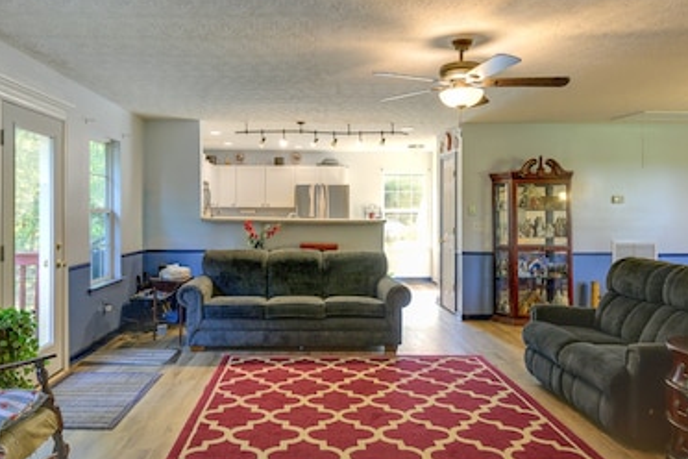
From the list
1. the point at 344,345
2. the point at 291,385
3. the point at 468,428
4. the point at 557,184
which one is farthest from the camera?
the point at 557,184

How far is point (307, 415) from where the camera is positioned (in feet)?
11.8

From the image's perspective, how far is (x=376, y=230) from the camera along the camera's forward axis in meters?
6.73

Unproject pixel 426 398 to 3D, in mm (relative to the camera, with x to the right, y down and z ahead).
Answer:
(562, 1175, 3940)

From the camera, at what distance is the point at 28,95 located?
378 centimetres

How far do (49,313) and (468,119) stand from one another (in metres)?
4.81

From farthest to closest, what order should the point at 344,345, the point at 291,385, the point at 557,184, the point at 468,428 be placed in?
1. the point at 557,184
2. the point at 344,345
3. the point at 291,385
4. the point at 468,428

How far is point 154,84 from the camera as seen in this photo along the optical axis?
4.69 m

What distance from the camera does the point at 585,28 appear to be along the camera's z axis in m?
3.39

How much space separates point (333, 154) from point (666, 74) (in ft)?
19.5

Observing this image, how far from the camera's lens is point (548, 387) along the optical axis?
162 inches

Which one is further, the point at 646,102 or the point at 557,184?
the point at 557,184

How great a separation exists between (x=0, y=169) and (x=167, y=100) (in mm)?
2121

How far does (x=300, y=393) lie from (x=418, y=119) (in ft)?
12.2

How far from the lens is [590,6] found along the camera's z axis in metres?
3.03

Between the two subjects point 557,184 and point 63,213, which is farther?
point 557,184

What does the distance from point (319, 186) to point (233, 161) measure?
5.39 feet

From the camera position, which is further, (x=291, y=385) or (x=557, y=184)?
(x=557, y=184)

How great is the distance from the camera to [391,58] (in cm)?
394

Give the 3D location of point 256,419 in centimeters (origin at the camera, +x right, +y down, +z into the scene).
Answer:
(-56, 119, 351)

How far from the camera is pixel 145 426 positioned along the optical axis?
133 inches

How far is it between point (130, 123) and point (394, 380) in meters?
3.99

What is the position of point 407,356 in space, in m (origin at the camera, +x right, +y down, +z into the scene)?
(0.56, 1.14, 5.08)
